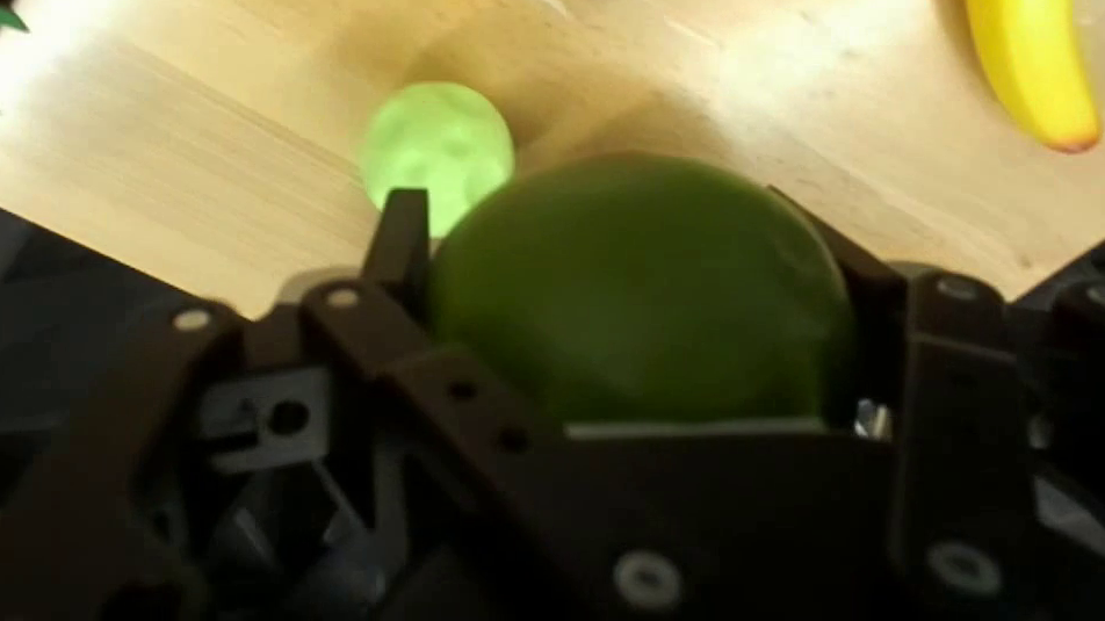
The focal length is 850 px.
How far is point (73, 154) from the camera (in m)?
0.403
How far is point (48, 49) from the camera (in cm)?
37.1
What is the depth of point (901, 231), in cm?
40.8
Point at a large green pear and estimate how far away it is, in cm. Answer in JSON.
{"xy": [645, 297], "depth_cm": 11.6}
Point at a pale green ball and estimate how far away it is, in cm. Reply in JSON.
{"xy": [437, 147], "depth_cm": 33.4}
